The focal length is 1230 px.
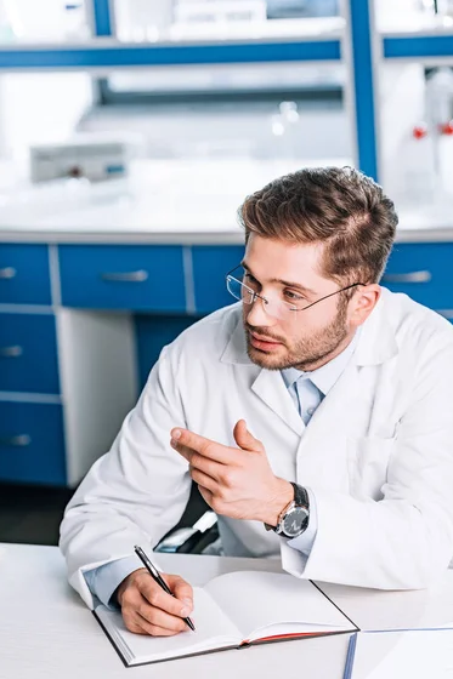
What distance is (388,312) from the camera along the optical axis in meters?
1.88

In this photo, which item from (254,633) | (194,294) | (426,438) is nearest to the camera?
(254,633)

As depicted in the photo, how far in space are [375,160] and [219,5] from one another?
71 centimetres

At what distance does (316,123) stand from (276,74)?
0.24m

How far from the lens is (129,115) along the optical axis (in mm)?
4445

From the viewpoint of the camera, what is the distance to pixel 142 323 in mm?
3909

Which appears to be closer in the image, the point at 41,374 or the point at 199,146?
the point at 41,374

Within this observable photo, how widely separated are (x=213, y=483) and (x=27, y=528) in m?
2.13

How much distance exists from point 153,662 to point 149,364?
252 centimetres

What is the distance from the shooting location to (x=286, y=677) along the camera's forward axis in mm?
1378

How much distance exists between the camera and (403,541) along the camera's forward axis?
1611 millimetres

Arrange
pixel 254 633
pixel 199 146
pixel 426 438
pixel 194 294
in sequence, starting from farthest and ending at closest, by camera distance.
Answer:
1. pixel 199 146
2. pixel 194 294
3. pixel 426 438
4. pixel 254 633

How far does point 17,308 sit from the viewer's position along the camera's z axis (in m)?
3.61

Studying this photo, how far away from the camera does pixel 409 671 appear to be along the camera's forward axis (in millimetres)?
1366

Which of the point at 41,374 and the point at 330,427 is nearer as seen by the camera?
the point at 330,427

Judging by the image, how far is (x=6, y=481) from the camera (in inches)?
151

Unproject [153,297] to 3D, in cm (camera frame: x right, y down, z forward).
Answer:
(-20, -12, 346)

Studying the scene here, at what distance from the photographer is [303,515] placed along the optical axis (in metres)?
1.55

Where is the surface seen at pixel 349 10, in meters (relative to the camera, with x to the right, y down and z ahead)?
(0.33, -0.90, 3.36)

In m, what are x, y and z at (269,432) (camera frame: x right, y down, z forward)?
(0.06, 0.14, 1.84)

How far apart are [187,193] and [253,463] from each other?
2493mm

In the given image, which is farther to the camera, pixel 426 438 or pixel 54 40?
pixel 54 40

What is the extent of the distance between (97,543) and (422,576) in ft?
1.44
